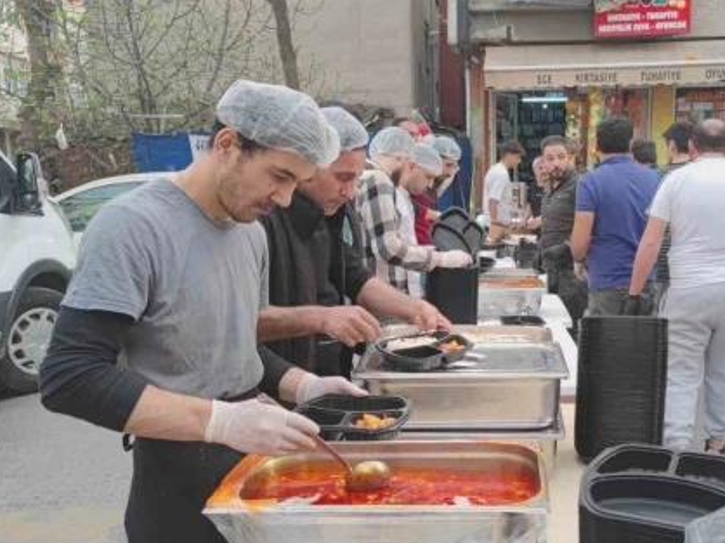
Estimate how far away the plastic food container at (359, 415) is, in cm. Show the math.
Edges: (295, 409), (409, 409)
Actual size ≈ 24.5 cm
Apparent size = 409 − 295 = 114 px
Focal length ≈ 820 px
Distance from the camera = focal length × actual size ÷ apparent size = 820 × 24.5 ÷ 114 = 176.2 cm
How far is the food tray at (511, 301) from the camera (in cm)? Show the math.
Edges: (477, 302), (540, 305)
Actual size ≈ 32.1 cm
Apparent size = √((540 − 477)² + (305 − 302)²) = 63 px
Distance from the camera = focal length × actual size ÷ apparent size = 820 × 32.1 ÷ 63 = 417.8 cm
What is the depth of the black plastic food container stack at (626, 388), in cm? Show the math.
Edges: (595, 316), (588, 463)
Actual size ≈ 38.8 cm
Apparent size = √((595 − 588)² + (463 − 316)²) = 147 px
Distance from the camera = focal length × actual size ÷ apparent size = 820 × 38.8 ÷ 147 = 216.4 cm
